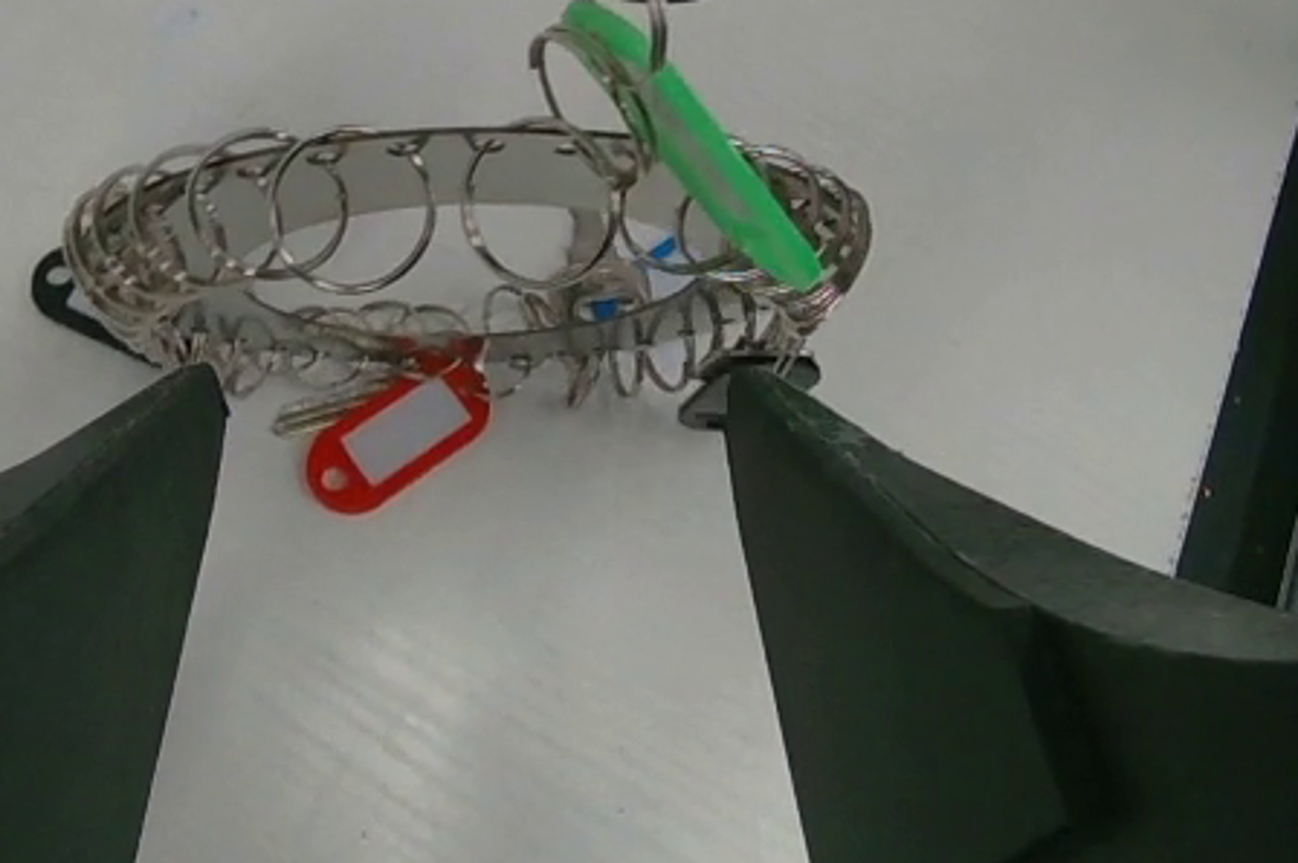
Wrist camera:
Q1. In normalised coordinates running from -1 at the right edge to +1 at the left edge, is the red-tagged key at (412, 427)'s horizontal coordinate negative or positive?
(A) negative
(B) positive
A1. (B)

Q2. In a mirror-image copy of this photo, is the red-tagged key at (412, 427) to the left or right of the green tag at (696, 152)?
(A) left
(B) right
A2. (B)

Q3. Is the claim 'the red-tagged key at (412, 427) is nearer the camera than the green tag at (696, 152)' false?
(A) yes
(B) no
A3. (A)

